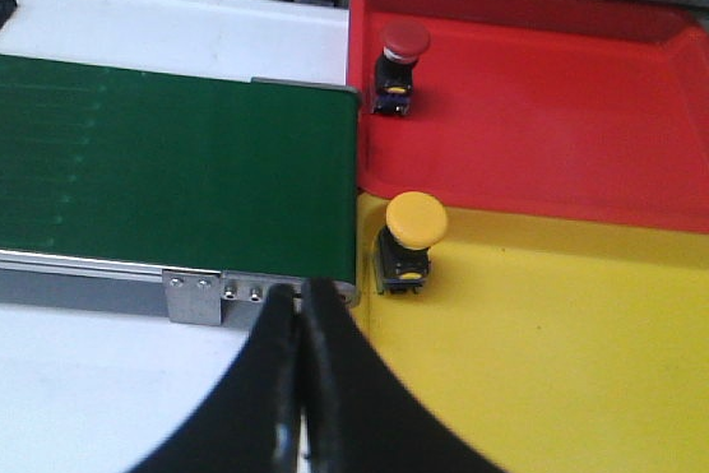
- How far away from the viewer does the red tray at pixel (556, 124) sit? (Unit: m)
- around 0.532m
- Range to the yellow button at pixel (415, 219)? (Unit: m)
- around 0.376m
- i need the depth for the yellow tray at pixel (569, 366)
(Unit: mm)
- around 406mm
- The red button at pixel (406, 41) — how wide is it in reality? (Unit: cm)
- around 3.4cm
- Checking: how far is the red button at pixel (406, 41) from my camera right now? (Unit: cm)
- around 46.9cm
